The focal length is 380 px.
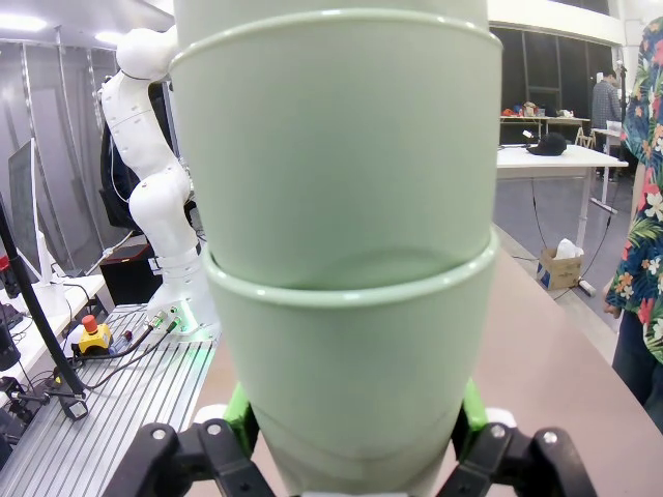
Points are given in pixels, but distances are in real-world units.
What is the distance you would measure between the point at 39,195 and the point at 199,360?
3.152 metres

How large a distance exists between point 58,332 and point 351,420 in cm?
99.9

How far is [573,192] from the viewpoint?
3883 mm

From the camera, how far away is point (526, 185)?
4.298 meters

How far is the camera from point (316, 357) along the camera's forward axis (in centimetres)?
7.2

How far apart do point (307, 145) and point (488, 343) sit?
1.819ft

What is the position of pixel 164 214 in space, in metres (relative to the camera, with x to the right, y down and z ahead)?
(-0.363, -0.102, 0.743)

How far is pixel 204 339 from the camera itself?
33.59 inches

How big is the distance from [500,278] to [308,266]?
719 mm

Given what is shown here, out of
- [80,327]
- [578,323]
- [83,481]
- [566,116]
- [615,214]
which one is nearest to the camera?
[83,481]

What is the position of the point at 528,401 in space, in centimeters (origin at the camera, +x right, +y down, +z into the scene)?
(25.5, 18.1, 41.3)

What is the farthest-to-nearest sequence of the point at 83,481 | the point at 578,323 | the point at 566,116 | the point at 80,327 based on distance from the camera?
1. the point at 566,116
2. the point at 578,323
3. the point at 80,327
4. the point at 83,481

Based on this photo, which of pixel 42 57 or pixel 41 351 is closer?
pixel 41 351

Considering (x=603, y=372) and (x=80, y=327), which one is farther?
(x=80, y=327)

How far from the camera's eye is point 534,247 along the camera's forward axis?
2.766 meters

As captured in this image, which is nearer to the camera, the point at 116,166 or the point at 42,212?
the point at 116,166

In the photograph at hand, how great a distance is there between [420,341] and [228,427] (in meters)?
0.059

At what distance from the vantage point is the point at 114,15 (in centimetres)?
284.2

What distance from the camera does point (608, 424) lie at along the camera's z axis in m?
0.341

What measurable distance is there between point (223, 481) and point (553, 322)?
614 mm

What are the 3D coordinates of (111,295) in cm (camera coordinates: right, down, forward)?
(-149.7, 22.8, 220.5)

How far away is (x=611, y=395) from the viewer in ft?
1.244

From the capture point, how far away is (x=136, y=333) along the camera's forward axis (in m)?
0.889
